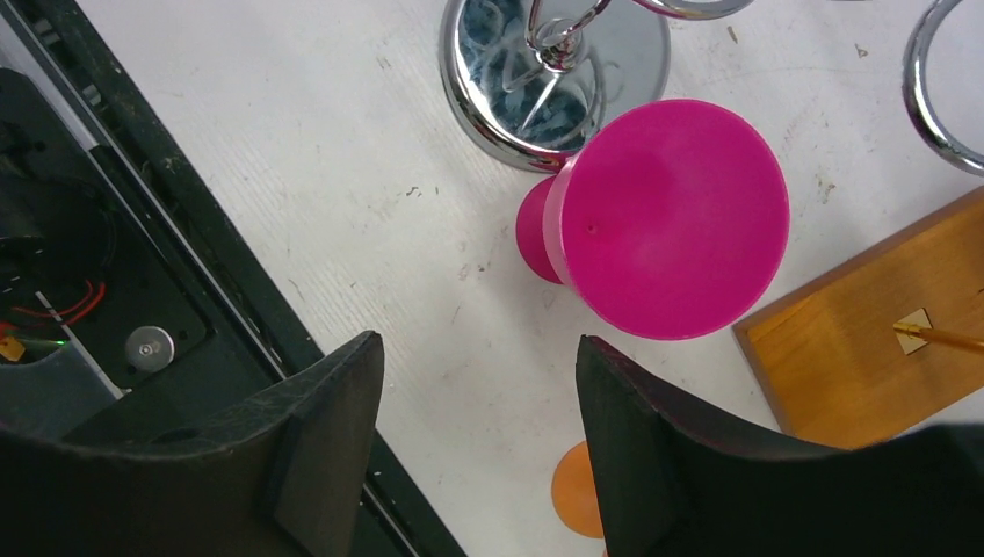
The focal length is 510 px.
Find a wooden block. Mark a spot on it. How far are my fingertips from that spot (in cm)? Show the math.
Where the fingertips would meet: pixel (478, 339), depth ≈ 14.9 cm
Wooden block: pixel (852, 391), depth ≈ 33.9 cm
Ahead = object depth - fingertip depth = 33.9 - 14.9 = 19.0 cm
Right of the fingertips ≈ 25.1 cm
Down from the fingertips ≈ 5.9 cm
Distance = √(ahead² + right² + down²) = √(19.0² + 25.1² + 5.9²) = 32.0 cm
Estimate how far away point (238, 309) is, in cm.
33.4
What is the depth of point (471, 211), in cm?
33.2
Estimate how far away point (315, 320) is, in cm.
33.3
